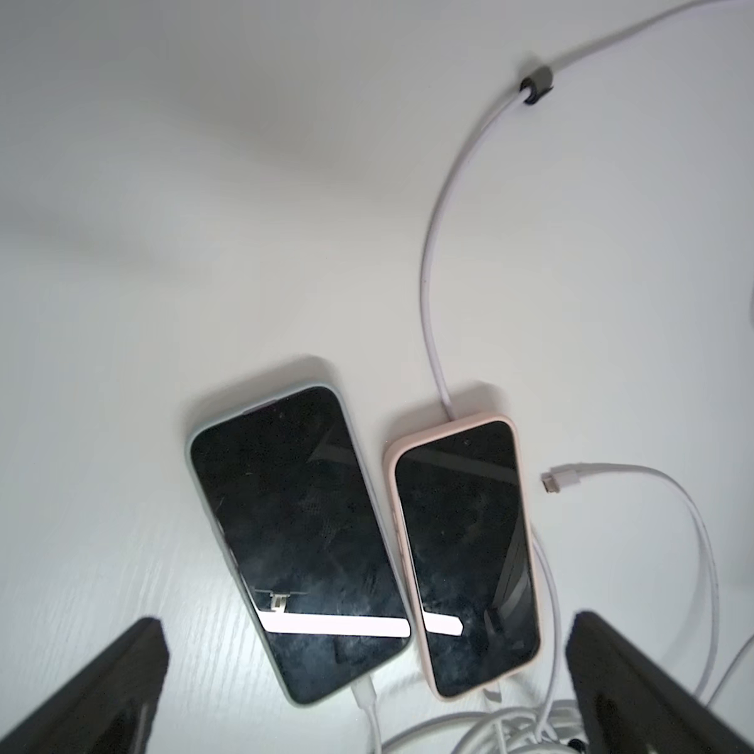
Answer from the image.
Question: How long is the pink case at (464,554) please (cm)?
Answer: 15.6 cm.

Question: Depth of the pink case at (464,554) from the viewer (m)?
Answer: 0.237 m.

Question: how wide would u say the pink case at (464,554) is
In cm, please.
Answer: 7.6 cm.

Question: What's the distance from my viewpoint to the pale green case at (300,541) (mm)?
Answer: 208 mm.

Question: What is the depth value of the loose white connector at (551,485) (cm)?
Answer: 26.0 cm.

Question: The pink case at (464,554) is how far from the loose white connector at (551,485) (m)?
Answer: 0.071 m.

